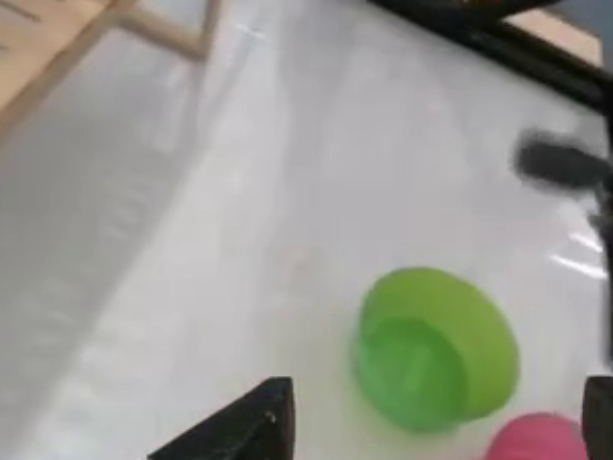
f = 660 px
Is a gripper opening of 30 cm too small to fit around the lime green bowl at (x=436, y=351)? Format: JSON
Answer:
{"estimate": false}
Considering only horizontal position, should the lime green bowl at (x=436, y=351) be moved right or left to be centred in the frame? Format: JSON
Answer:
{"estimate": "left"}
